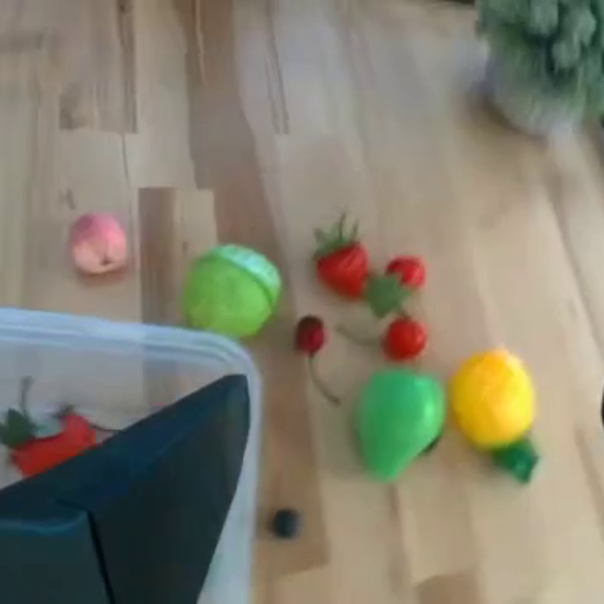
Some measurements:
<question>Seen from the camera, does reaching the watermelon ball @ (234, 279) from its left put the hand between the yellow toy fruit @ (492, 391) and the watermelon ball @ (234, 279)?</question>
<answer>No</answer>
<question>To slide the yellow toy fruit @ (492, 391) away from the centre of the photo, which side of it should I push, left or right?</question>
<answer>Left</answer>
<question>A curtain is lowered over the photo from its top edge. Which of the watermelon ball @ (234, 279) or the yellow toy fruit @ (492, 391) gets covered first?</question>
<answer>The watermelon ball</answer>
